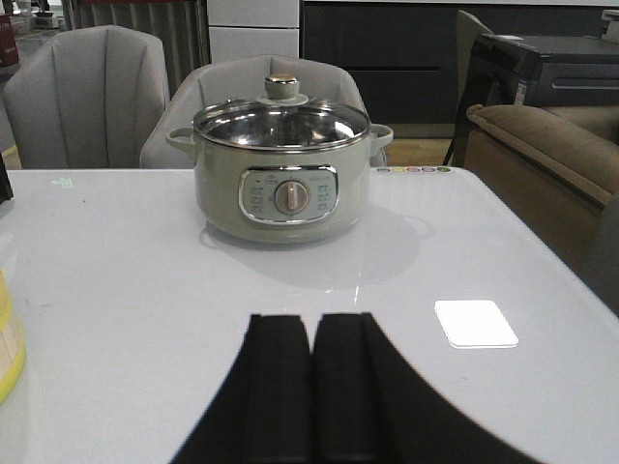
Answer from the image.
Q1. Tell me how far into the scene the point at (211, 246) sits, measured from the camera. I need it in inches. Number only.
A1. 24.8

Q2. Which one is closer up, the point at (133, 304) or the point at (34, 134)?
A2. point at (133, 304)

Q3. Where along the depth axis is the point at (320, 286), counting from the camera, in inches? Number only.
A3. 21.8

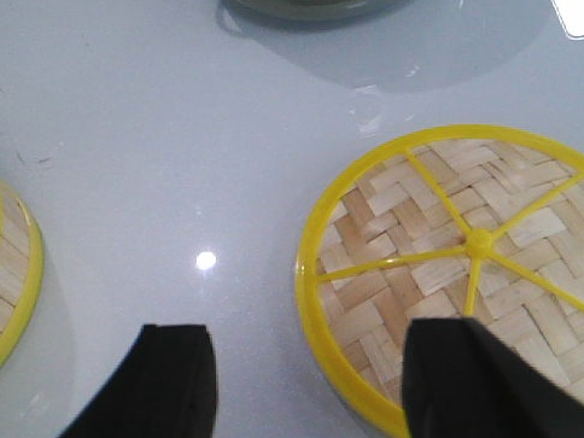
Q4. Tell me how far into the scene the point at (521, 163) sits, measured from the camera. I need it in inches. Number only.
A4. 15.2

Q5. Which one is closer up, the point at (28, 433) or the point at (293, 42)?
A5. point at (28, 433)

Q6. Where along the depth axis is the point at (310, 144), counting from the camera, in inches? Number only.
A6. 17.9

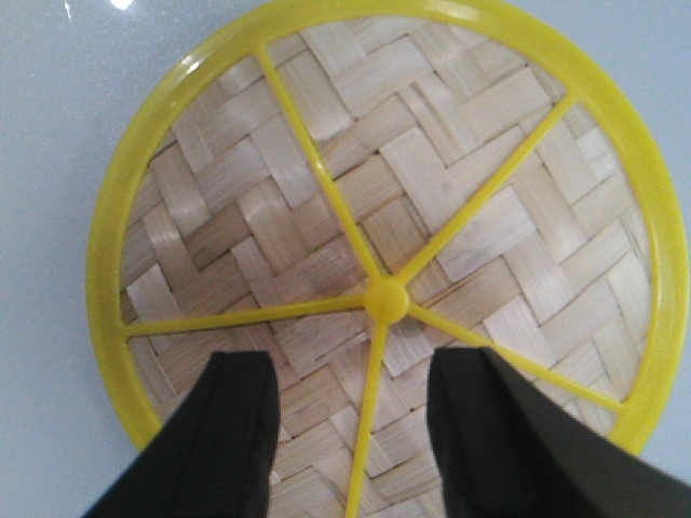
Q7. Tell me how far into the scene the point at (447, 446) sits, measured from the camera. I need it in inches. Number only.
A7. 3.7

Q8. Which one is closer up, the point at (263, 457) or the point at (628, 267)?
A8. point at (263, 457)

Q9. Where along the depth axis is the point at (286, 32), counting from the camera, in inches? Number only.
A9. 7.5

